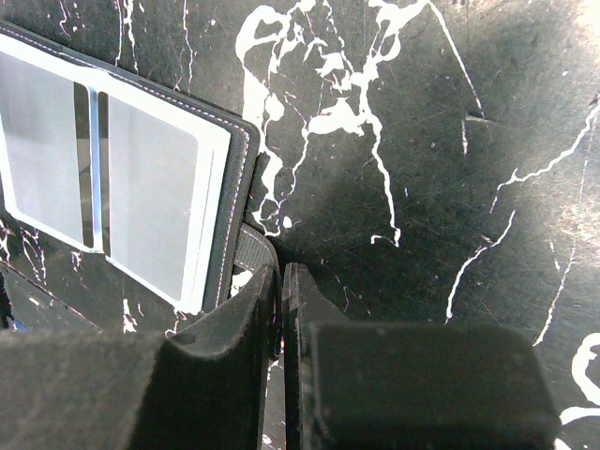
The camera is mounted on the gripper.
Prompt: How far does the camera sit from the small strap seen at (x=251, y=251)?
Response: About 6.2in.

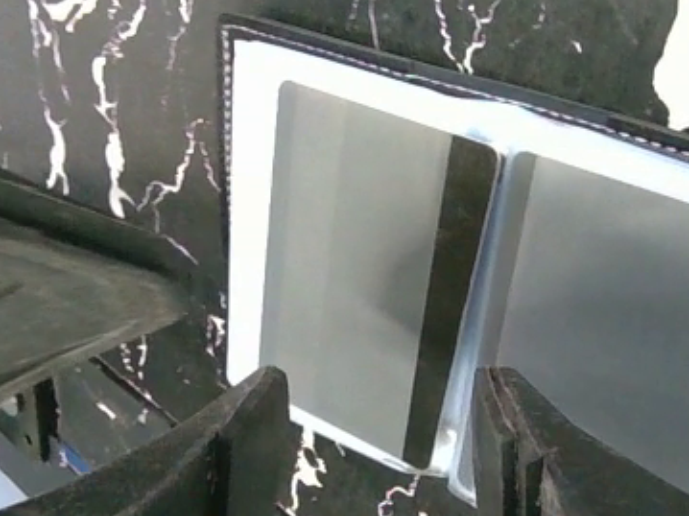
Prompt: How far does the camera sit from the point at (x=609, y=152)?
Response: About 5.3in.

